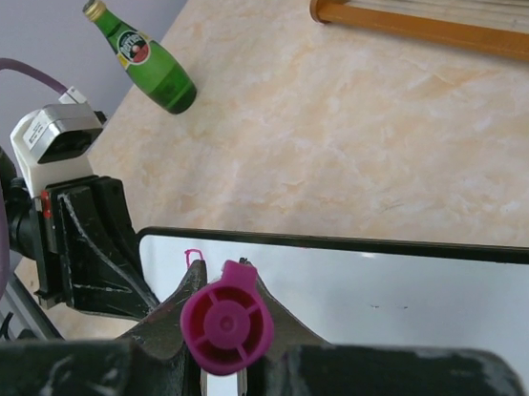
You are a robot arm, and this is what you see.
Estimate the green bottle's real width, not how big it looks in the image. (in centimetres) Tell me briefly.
It's about 5.5cm across.

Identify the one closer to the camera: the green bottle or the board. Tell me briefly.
The board is closer to the camera.

